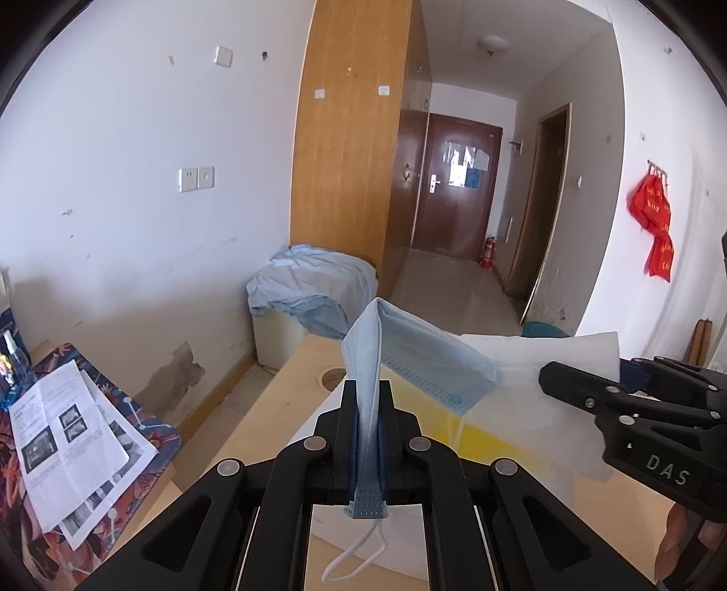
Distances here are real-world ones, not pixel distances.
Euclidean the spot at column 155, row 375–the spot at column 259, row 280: 2.2 ft
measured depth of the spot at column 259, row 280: 4.3 ft
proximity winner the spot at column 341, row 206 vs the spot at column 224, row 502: The spot at column 224, row 502
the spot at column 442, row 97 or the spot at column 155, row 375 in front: The spot at column 155, row 375
